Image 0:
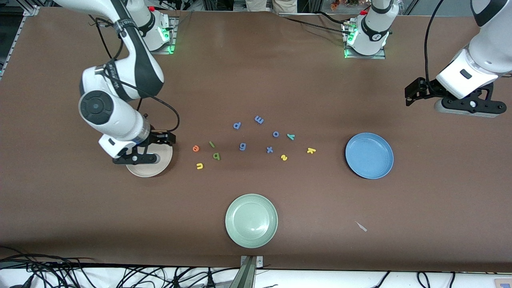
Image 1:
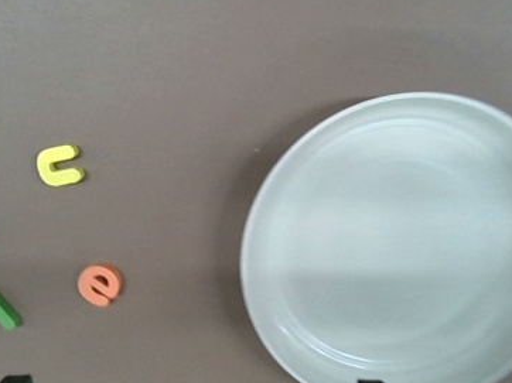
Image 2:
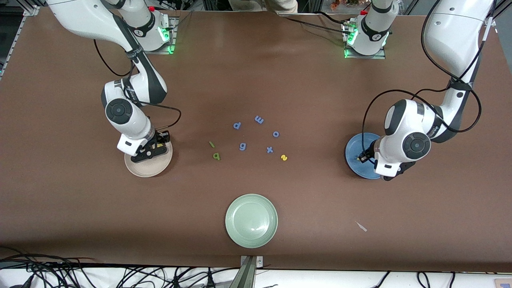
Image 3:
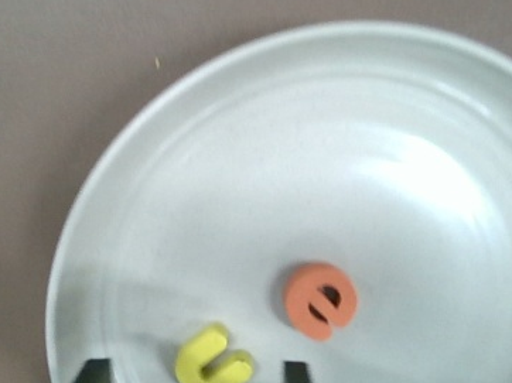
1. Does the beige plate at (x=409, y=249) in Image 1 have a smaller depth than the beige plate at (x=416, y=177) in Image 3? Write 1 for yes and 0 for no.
0
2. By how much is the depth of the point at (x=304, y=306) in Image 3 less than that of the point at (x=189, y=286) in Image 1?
15.7 cm
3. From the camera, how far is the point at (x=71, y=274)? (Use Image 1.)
34.5 cm
